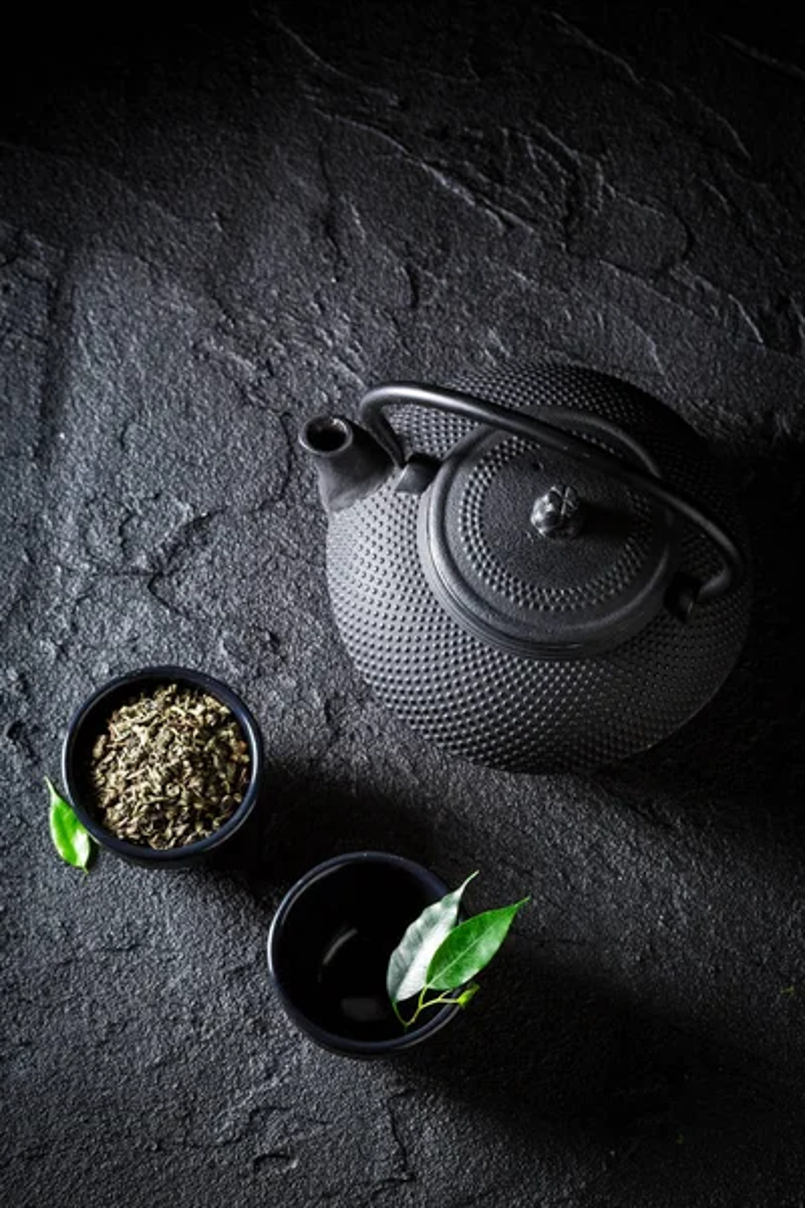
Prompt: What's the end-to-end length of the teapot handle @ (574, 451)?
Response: Maybe 13.1 centimetres.

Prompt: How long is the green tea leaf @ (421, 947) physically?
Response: About 5.5 centimetres.

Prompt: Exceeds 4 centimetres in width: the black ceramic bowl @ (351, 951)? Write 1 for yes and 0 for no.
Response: 1

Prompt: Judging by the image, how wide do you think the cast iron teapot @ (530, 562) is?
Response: Approximately 17.3 centimetres.

